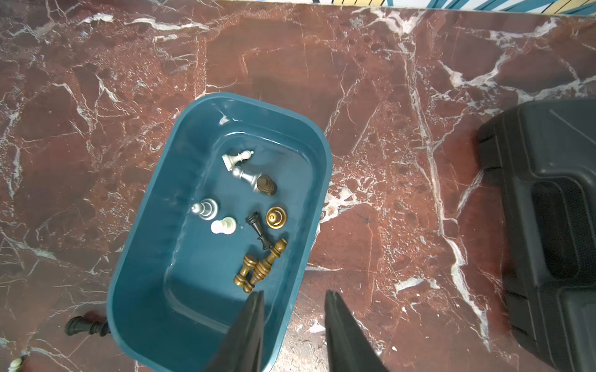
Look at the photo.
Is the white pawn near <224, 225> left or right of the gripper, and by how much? Left by 8.1 cm
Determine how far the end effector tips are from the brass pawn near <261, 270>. 14.9 cm
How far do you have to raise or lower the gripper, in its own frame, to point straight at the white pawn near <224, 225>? Down by 6.3 cm
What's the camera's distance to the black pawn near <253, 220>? 24.4 cm
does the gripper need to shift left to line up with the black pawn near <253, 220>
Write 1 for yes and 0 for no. 1
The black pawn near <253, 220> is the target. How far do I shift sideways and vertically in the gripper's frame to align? Left by 4.7 cm / down by 5.7 cm
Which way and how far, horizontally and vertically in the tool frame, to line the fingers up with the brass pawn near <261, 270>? Left by 3.6 cm / down by 9.8 cm
